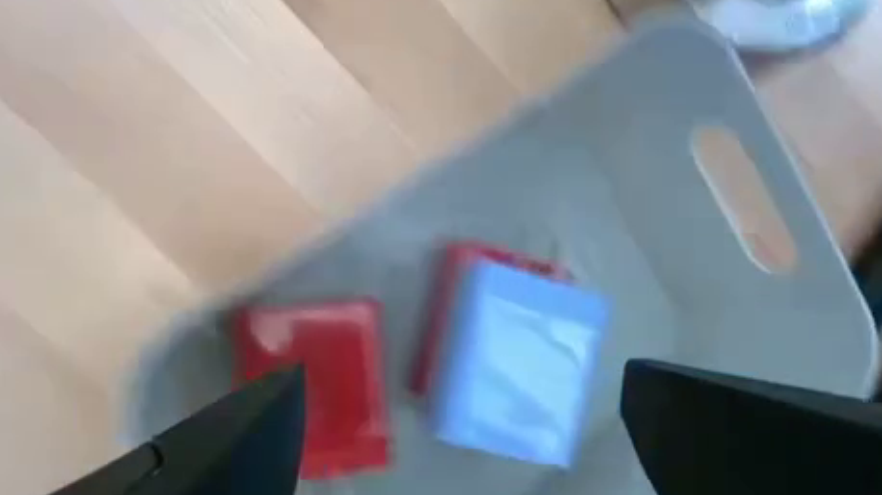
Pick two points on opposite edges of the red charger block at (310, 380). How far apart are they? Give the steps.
Real size ≈ 5.4 cm
Endpoints: (304, 304), (320, 479)
Size in the image = √((320 − 304)² + (479 − 304)²) = 176 px
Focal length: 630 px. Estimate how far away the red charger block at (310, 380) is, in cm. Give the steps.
Distance from the camera = focal length × real size ÷ size in the image = 630 × 5.4 ÷ 176 = 19.3 cm
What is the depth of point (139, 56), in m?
0.212
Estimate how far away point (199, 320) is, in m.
0.215
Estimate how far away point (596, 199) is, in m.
0.259
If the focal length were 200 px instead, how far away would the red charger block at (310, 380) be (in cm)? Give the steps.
Distance from the camera = focal length × real size ÷ size in the image = 200 × 5.4 ÷ 176 = 6.1 cm
